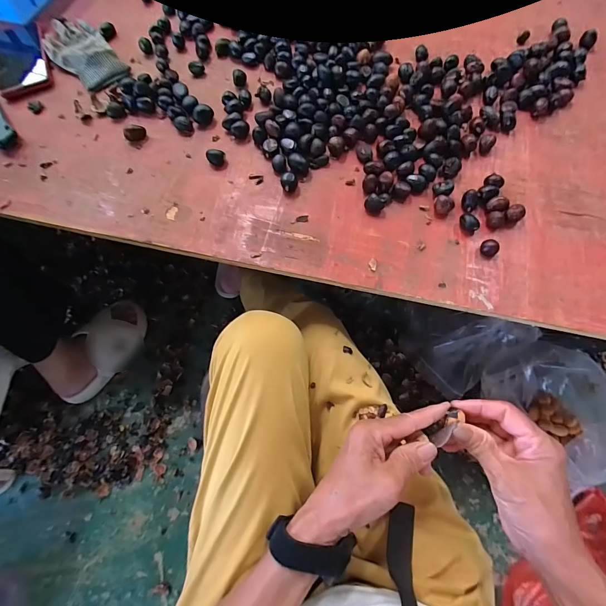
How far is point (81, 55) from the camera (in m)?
0.54
